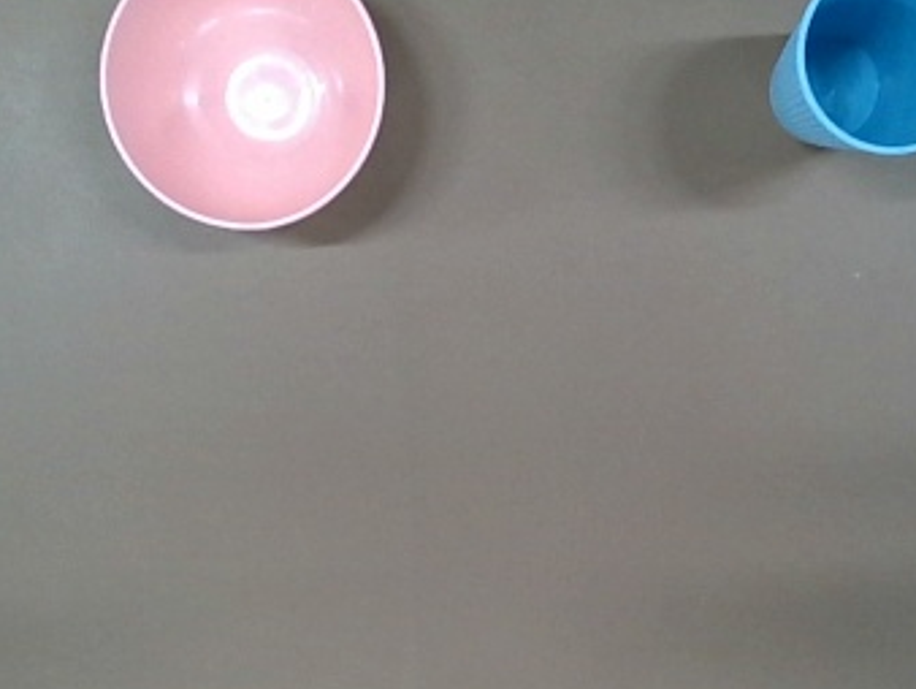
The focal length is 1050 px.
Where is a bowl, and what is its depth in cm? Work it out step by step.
Location: (242, 63)
Edges: (101, 81), (383, 81)
Size in the image = 383 − 101 = 282 px
Actual size ≈ 13.5 cm
Distance = focal length × actual size ÷ size in the image = 1050 × 13.5 ÷ 282 = 50.3 cm
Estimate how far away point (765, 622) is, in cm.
57.5
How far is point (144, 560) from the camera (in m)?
0.585
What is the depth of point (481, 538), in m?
0.575
